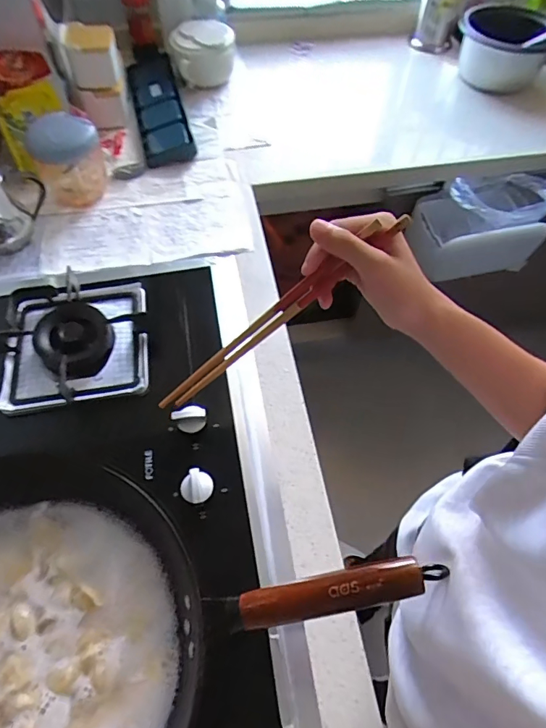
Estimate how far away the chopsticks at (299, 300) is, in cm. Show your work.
Edge pixels: (160, 408), (404, 215)
True size ≈ 25.3 cm
Size in pixels = √((404 − 160)² + (408 − 215)²) = 311 px
Focal length ≈ 460 px
Distance from the camera = focal length × true size / size in pixels = 460 × 25.3 / 311 = 37.4 cm
